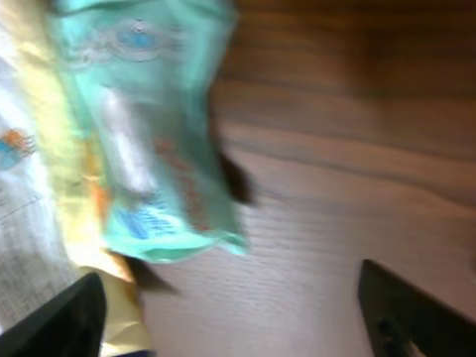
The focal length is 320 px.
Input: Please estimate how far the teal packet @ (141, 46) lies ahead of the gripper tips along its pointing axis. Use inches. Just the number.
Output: 1.8
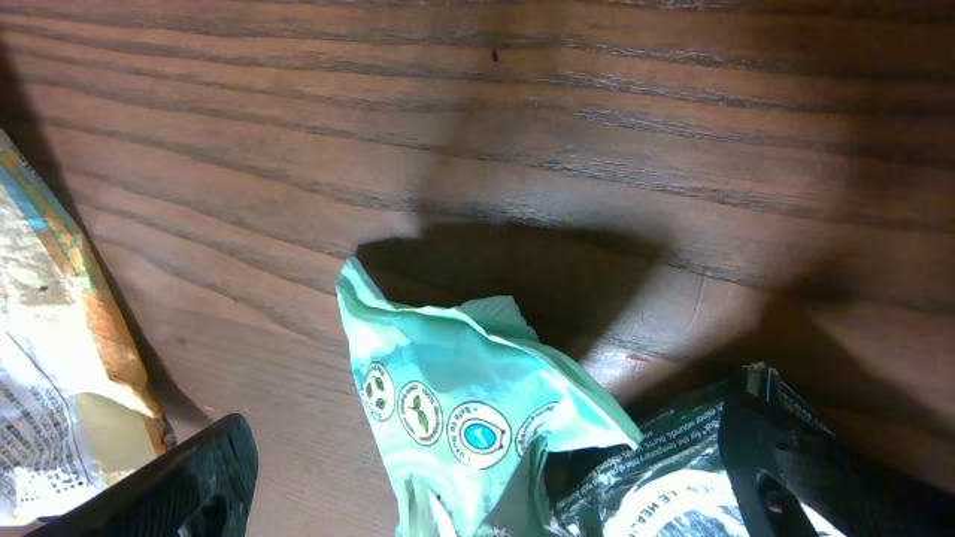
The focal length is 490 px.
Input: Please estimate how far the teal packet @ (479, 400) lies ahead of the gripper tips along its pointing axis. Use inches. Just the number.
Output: 0.3
